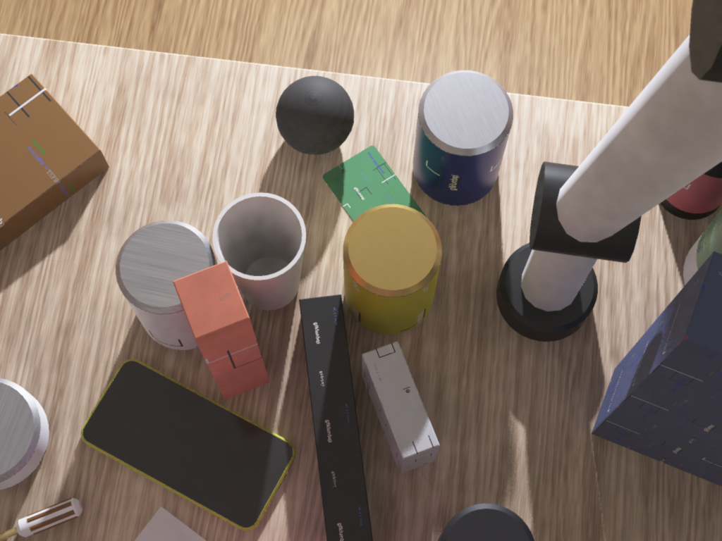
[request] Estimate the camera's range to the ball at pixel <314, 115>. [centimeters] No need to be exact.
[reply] 95cm.
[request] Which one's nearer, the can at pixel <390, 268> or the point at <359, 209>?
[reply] The can at pixel <390, 268>.
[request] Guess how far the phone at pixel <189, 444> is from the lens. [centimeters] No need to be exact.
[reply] 92cm.
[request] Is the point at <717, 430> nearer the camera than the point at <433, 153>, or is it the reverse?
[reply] The point at <717, 430>.
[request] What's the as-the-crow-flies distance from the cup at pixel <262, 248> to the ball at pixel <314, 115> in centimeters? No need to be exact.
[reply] 12cm.
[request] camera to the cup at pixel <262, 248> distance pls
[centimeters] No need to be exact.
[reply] 96cm.
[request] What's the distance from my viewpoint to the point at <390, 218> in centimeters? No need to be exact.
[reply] 87cm.
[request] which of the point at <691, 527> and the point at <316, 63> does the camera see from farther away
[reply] The point at <316, 63>.
